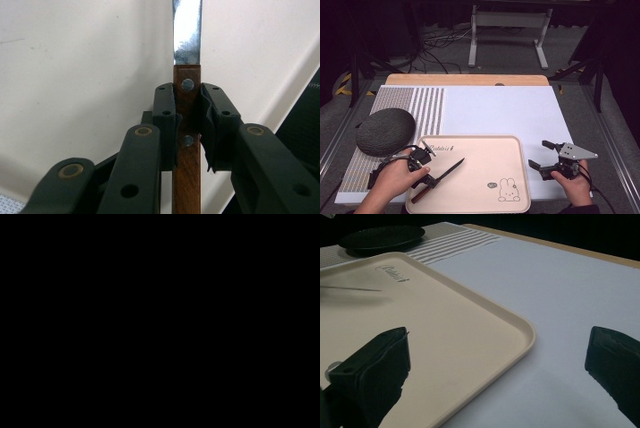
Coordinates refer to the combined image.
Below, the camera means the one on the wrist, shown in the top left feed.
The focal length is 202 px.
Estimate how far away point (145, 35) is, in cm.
11.2
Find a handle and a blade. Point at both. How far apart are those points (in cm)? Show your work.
Handle: pixel (187, 152), depth: about 10.5 cm
Blade: pixel (187, 31), depth: about 9.4 cm
Offset in the image plane: about 5.9 cm
Depth offset = 10.5 - 9.4 = 1.1 cm
Total distance = sqrt(offset in the image plane^2 + depth offset^2) = sqrt(5.9^2 + 1.1^2) = 6.0 cm
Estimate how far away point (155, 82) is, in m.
0.12
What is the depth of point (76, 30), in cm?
9.7
